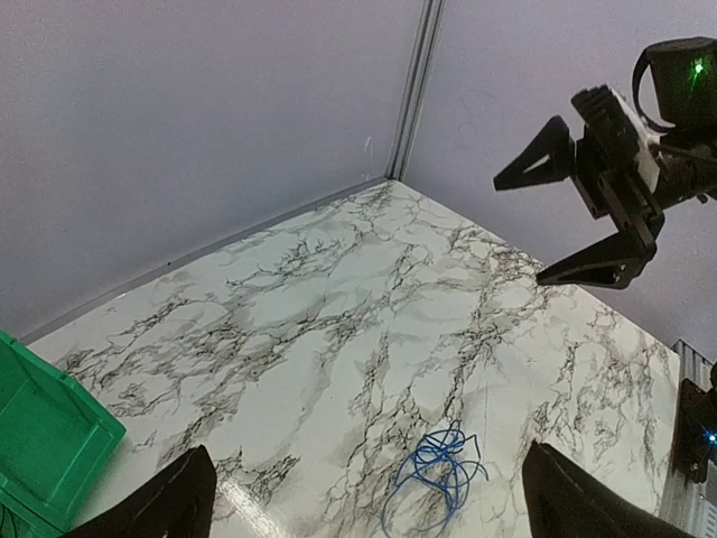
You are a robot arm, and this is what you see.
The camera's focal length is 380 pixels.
What's the length of the vector from point [235, 29] to point [594, 187]? Measure in centimetres. Just the number.
44.5
Tell me the distance between the camera and point [257, 365]. Measure in centimetres. Just the number.
40.4
From where this photo was taken, how far away is point [406, 523]? Measure in centimetres. Just the number.
29.4
What's the depth to point [612, 249]? Measure in centimetres. Just the number.
21.4
What depth does the camera see point [594, 187] at? Measure in centimetres. Just the number.
26.8
